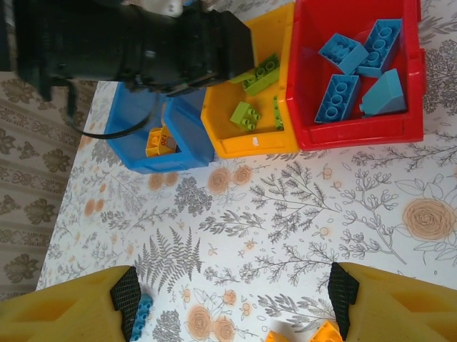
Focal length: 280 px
After a vertical cut through the gripper's center, which piece, right or left, should I keep to hold on to the blue brick near (343,89)?
A: left B: right
B
From the wrist camera's view, if the gripper slides right, is it moving away from or toward the blue brick near (343,89)?
A: away from B: toward
B
Is the red container near (319,18) lost if only the left half of the frame is kept?
A: no B: yes
B
